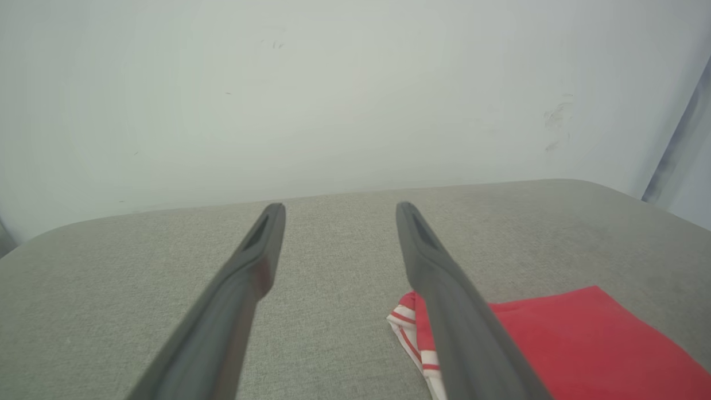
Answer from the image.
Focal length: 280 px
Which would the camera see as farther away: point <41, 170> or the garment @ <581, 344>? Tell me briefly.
Between point <41, 170> and the garment @ <581, 344>, the object deeper in the scene is point <41, 170>.
